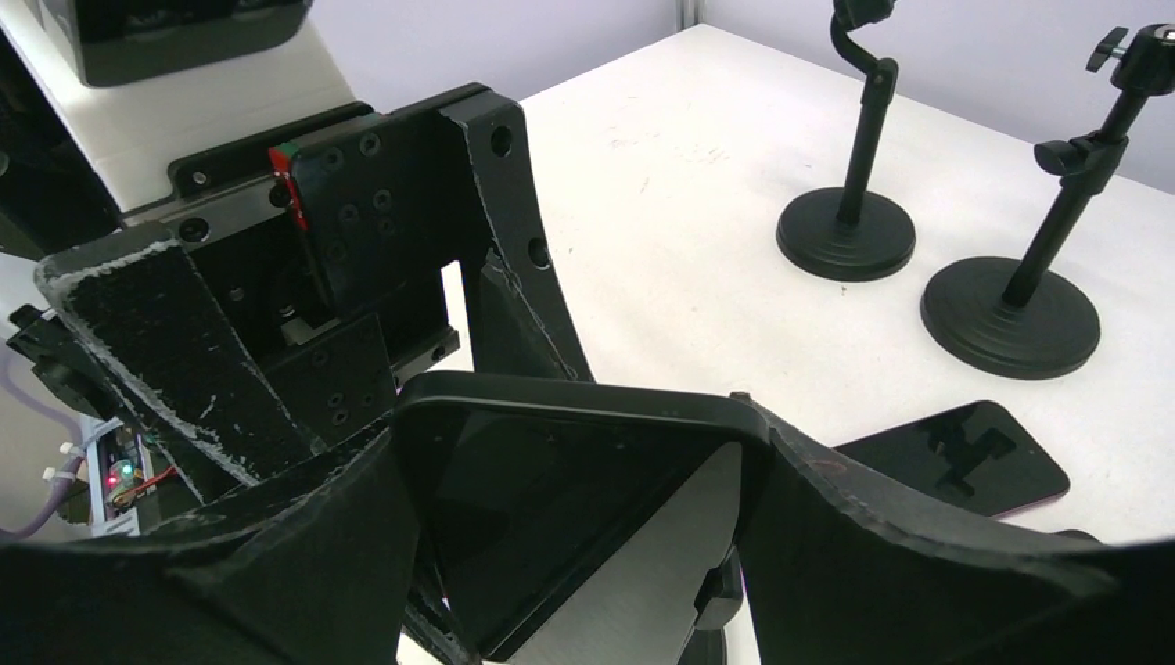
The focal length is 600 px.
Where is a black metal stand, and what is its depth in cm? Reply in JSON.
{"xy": [845, 229], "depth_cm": 50.6}
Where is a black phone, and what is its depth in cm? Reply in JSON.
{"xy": [965, 456], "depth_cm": 36.7}
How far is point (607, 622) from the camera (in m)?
0.135
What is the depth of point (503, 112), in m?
0.145
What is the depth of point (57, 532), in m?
0.415
